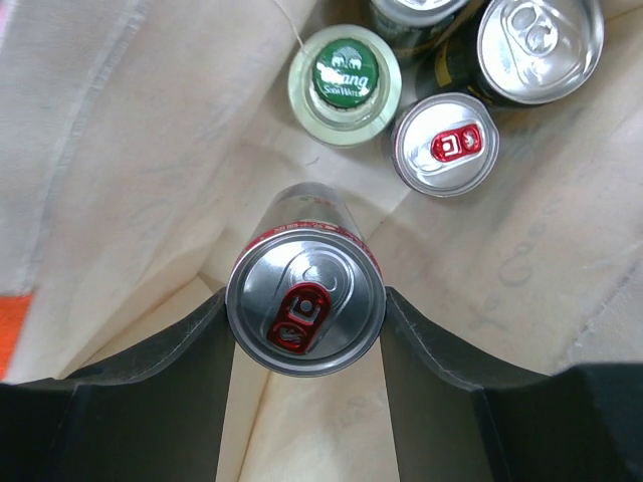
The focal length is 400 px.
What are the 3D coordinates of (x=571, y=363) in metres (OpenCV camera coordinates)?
(0.073, 0.036, 0.116)

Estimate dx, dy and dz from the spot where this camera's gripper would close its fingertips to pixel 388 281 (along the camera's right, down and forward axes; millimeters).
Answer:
(50, 7, 122)

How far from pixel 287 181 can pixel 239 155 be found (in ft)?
0.21

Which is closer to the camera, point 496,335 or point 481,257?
point 496,335

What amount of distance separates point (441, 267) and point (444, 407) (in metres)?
0.16

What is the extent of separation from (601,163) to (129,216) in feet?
0.60

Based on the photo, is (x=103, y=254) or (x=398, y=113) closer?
(x=103, y=254)

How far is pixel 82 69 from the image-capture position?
4.14 inches

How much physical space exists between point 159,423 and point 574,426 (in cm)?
6.9

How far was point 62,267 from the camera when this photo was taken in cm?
13.9

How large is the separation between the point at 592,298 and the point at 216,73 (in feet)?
0.48

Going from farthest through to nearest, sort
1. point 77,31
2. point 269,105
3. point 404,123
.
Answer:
point 269,105, point 404,123, point 77,31

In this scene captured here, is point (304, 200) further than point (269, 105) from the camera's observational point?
No

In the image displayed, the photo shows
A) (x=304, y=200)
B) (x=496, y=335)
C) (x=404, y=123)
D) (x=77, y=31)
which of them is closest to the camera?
(x=77, y=31)

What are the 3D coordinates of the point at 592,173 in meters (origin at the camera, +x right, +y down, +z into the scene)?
(0.100, -0.026, 0.146)

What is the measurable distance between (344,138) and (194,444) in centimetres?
16.4

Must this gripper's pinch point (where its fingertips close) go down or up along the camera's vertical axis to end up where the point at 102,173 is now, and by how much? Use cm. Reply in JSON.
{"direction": "up", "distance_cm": 4.3}

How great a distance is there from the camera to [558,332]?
0.12 meters

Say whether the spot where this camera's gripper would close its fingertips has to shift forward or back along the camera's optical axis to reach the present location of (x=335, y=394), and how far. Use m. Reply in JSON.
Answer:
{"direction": "forward", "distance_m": 0.069}

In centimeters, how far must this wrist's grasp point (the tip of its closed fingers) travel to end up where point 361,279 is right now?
3.0

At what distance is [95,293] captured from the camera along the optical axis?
0.545 feet

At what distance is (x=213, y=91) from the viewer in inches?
5.85

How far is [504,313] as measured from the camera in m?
0.15

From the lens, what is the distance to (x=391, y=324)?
11.7 cm

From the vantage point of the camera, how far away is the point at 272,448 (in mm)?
221

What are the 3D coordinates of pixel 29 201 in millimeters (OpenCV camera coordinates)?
(-88, -12, 116)

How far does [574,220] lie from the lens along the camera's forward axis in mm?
142
